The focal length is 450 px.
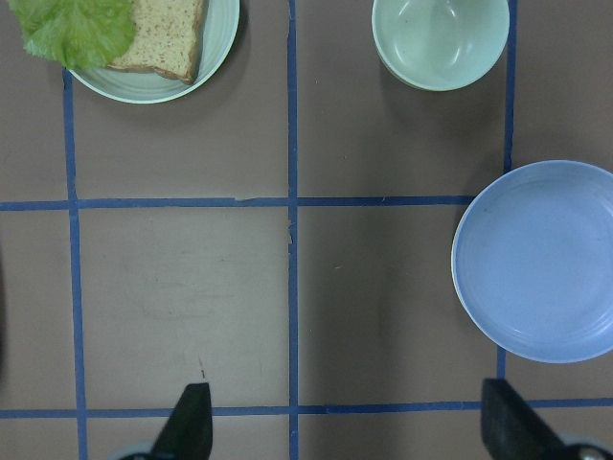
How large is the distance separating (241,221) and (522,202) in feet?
1.020

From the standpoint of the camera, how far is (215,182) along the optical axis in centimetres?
49.5

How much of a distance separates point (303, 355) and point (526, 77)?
1.308ft

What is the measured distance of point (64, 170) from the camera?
0.490m

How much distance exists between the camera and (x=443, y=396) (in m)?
0.528

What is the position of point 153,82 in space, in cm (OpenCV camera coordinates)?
(-17.1, -15.6, 47.8)

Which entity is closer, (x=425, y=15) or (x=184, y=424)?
(x=184, y=424)

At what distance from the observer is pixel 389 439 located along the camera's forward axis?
53.2cm

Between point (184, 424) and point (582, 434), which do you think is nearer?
point (184, 424)

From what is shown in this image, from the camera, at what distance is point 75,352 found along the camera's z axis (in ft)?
1.681

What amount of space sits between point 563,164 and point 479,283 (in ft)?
0.504

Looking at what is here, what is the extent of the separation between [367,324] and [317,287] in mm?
72

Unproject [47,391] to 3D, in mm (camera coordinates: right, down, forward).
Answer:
(-309, 188, 516)

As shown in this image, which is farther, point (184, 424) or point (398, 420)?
point (398, 420)

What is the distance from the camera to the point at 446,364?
1.722ft

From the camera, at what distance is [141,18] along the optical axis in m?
0.461

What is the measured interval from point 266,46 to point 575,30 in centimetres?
33.6

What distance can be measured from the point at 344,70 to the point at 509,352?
1.227 ft

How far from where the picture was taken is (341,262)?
0.509 meters

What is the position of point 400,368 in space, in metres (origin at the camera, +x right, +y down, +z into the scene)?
(0.101, 0.163, 0.524)

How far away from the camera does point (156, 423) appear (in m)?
0.522

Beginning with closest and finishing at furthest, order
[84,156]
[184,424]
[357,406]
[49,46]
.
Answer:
1. [184,424]
2. [49,46]
3. [84,156]
4. [357,406]

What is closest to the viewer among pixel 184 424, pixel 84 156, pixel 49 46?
pixel 184 424
